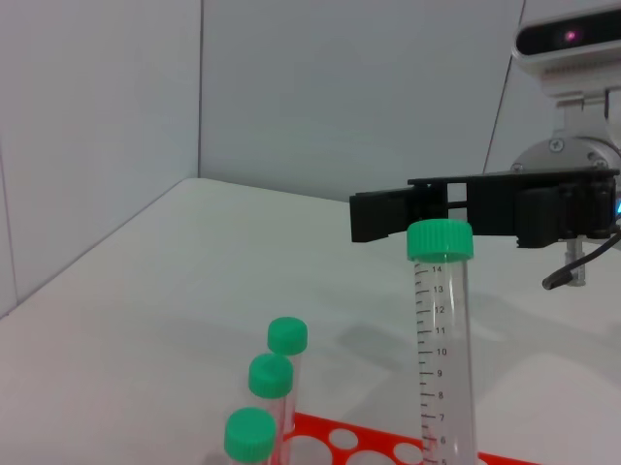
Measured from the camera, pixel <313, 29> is 720 mm away.
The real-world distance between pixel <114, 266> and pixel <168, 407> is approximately 204 mm.
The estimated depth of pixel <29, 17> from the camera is 438 mm.
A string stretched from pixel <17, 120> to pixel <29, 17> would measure 76 mm.
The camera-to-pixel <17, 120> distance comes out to 449 mm.
